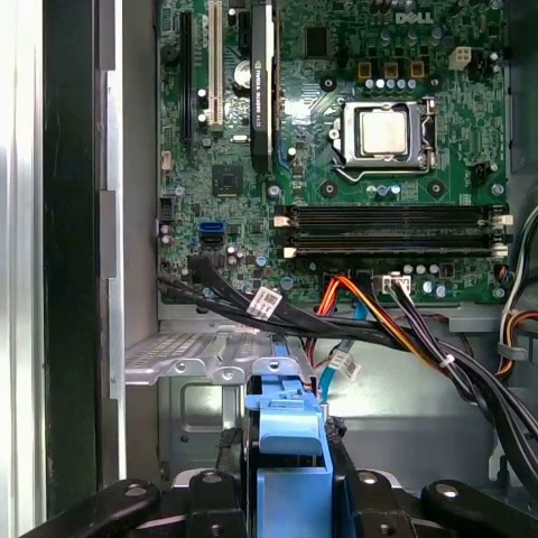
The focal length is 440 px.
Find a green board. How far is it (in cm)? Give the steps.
Pixel: (304, 110)
Edge pixels: (160, 151), (506, 151)
Apparent size = 506 − 160 = 346 px
Actual size ≈ 24.3 cm
Depth = focal length × actual size ÷ apparent size = 440 × 24.3 ÷ 346 = 30.9 cm
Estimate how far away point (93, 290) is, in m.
0.155
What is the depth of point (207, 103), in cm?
30.6
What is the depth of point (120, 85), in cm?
16.2
